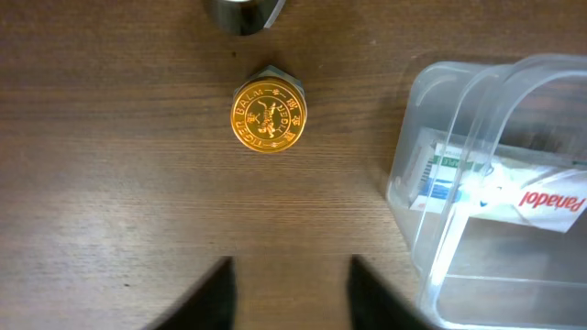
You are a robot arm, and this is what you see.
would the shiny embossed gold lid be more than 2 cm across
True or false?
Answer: True.
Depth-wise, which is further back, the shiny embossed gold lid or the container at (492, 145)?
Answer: shiny embossed gold lid
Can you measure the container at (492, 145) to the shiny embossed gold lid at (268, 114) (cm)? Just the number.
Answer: 10
